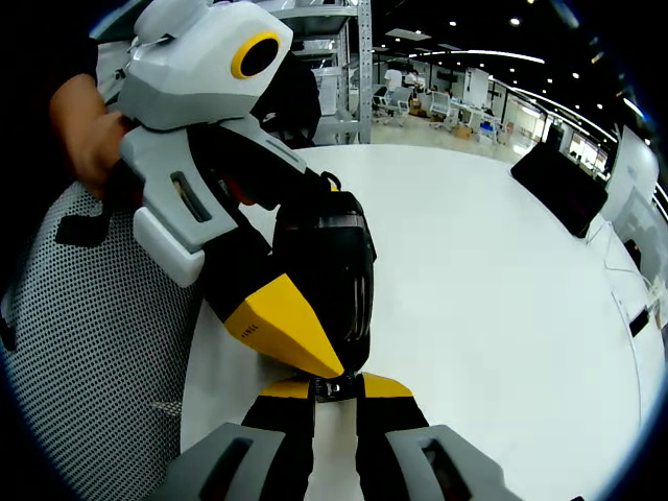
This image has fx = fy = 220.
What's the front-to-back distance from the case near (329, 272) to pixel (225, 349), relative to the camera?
5.8 cm
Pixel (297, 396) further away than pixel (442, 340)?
no
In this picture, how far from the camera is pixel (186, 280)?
6.8 cm
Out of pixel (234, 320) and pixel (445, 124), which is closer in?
pixel (234, 320)
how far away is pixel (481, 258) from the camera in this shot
19.2 cm
